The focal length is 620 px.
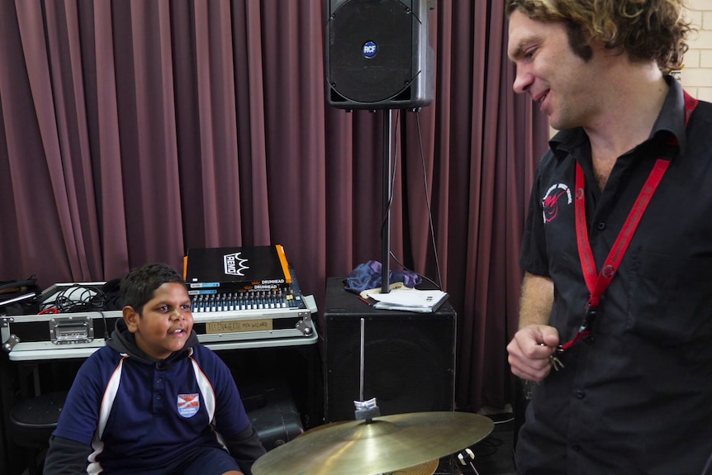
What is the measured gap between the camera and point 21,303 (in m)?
2.16

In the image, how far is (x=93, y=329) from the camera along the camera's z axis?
2074mm

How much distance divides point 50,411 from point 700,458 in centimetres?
188

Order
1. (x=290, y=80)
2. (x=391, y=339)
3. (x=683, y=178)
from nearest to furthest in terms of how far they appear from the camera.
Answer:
(x=683, y=178), (x=391, y=339), (x=290, y=80)

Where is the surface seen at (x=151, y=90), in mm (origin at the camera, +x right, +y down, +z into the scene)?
(-808, -581, 2447)

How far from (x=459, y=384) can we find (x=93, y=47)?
2075mm

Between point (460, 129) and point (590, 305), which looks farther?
point (460, 129)

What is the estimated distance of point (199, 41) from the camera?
239cm

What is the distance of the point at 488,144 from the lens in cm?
263

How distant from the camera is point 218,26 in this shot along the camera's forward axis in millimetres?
2412

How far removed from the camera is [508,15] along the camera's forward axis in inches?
43.0

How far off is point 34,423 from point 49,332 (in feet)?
0.95

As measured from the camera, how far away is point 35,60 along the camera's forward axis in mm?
2328

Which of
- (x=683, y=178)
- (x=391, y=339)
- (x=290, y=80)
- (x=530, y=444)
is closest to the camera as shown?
(x=683, y=178)

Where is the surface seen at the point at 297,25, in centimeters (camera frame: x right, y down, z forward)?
(-23, -85, 247)

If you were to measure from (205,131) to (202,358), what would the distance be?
0.99 meters

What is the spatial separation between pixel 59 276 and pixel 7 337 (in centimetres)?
47

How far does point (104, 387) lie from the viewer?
1.71 meters

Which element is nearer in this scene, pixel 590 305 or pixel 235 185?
pixel 590 305

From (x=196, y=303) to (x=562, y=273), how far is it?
143 cm

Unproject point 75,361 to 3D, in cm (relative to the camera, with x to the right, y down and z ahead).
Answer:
(-109, 48, 241)

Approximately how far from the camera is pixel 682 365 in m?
0.96
